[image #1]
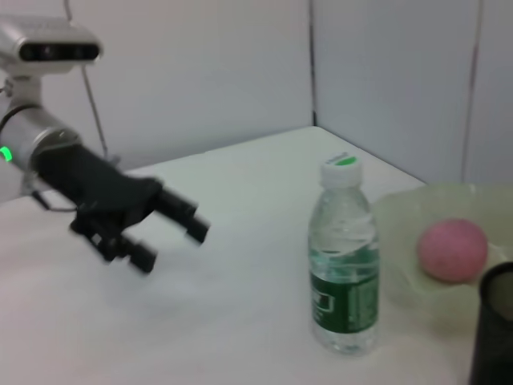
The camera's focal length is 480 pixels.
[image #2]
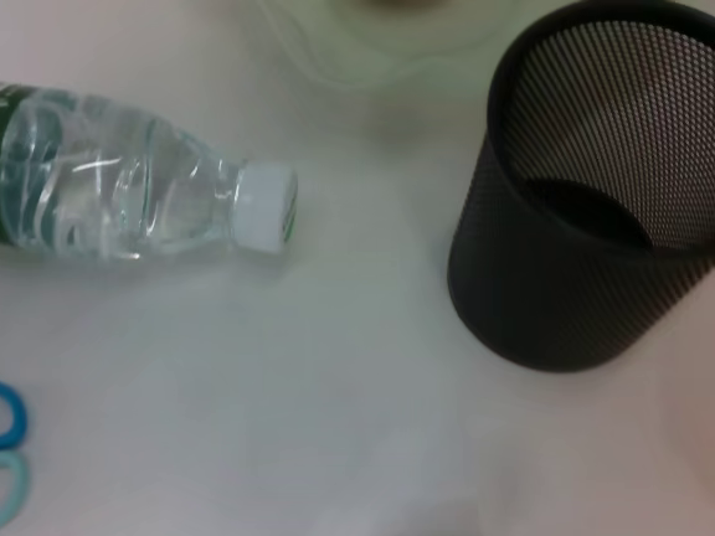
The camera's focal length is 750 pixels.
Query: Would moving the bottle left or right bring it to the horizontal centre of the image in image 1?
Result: left
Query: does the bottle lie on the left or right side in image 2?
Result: left
